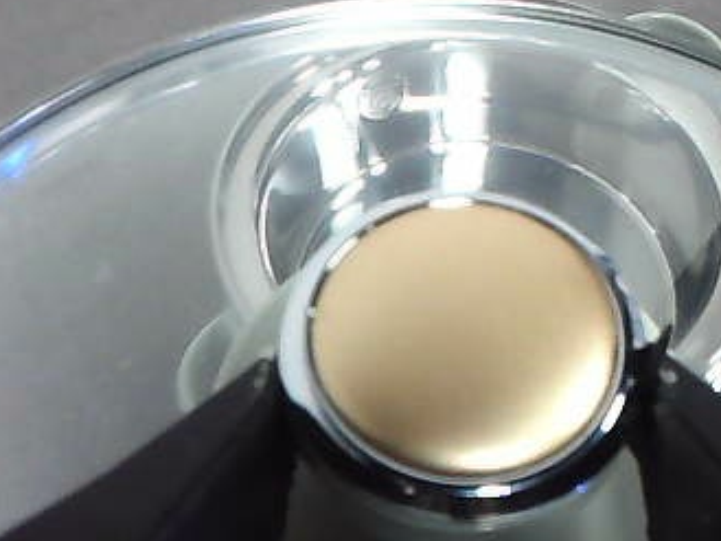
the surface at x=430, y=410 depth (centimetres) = 10.9
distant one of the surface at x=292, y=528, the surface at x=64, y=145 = surface at x=64, y=145
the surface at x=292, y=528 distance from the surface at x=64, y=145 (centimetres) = 9.9
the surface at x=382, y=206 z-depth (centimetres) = 12.4
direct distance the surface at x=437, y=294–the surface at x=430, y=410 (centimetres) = 1.5
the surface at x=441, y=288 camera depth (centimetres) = 11.7
